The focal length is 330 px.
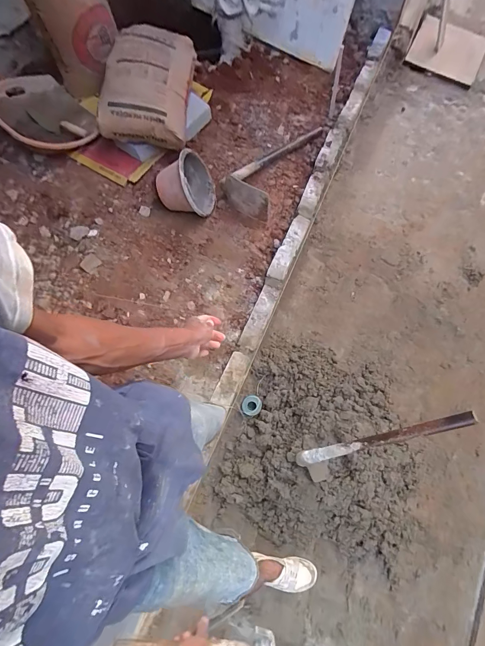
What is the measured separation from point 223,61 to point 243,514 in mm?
2212

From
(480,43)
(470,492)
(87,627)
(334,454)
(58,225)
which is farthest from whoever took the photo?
(480,43)

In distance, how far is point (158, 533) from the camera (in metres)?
0.435

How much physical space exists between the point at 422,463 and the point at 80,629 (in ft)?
4.783

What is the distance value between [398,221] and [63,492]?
1.945 metres

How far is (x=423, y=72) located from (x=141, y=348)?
2.410m

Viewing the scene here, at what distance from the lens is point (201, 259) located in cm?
157.1

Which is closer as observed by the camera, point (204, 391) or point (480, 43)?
point (204, 391)

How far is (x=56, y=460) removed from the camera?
9.96 inches

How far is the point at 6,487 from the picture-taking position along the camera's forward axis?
0.719ft

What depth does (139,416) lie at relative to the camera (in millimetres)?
379

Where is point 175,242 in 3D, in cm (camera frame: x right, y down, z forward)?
(-28.9, -34.3, 160.7)

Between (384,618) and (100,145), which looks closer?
(384,618)

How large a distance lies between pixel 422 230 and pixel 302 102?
2.936 ft

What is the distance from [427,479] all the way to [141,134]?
1977mm

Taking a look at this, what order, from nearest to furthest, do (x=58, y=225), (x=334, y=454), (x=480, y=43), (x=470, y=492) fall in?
(x=334, y=454) → (x=470, y=492) → (x=58, y=225) → (x=480, y=43)

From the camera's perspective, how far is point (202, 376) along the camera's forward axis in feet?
4.445

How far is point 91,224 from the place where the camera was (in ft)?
5.428

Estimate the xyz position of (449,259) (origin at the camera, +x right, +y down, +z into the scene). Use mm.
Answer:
(1105, -321, 1668)

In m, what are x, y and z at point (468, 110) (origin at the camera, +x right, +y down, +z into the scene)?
(1.337, -1.213, 1.947)

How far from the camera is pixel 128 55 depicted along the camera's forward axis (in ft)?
5.072

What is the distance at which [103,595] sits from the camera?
0.293 meters

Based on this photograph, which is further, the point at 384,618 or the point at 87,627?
the point at 384,618
